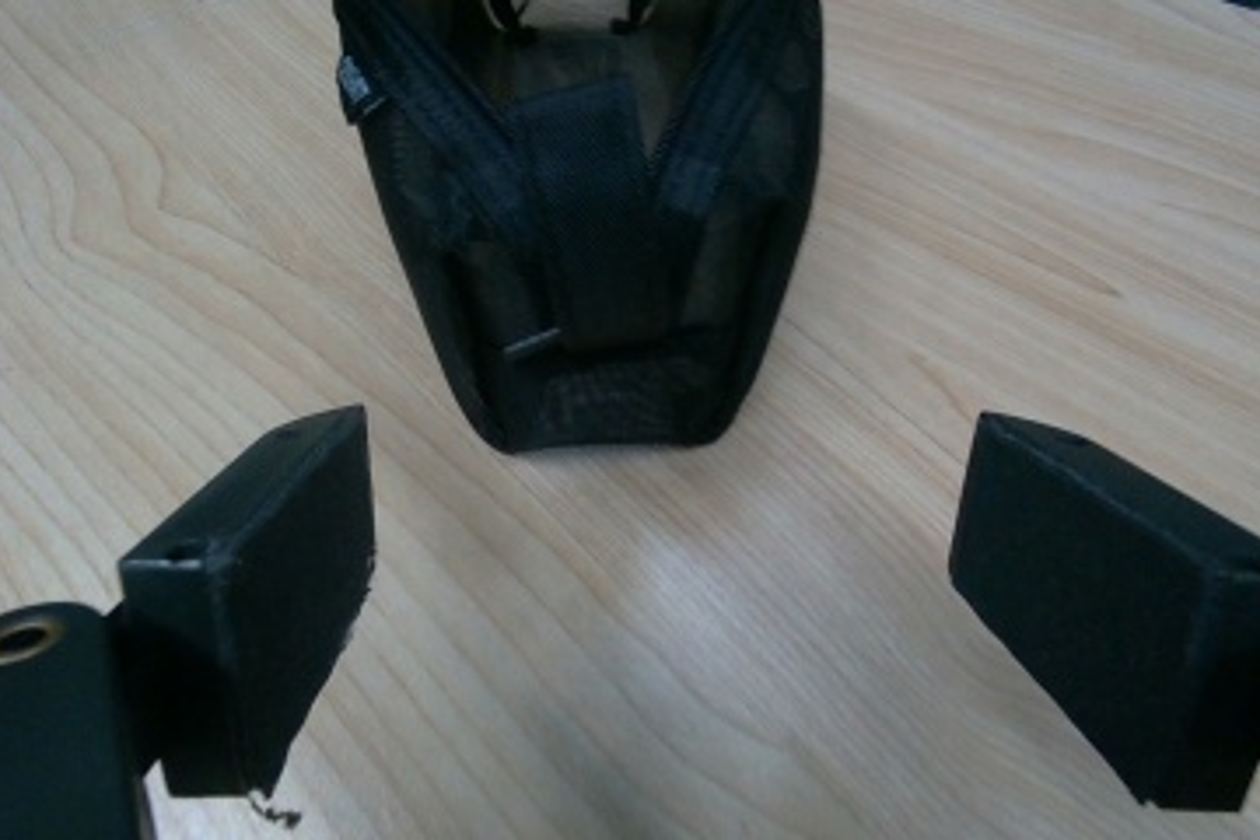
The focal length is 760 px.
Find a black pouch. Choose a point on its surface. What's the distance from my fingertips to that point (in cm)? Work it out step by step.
Where the fingertips would meet: at (647, 463), depth ≈ 11.2 cm
Black pouch: at (596, 155), depth ≈ 11.8 cm
Forward = object depth - fingertip depth = 11.8 - 11.2 = 0.6 cm
Right of the fingertips ≈ -0.7 cm
Down from the fingertips ≈ -4.7 cm
Total distance = √(forward² + right² + down²) = √(0.6² + (-0.7)² + (-4.7)²) = 4.8 cm
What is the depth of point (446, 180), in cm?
13.0
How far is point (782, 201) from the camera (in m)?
0.140
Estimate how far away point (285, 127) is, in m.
0.253
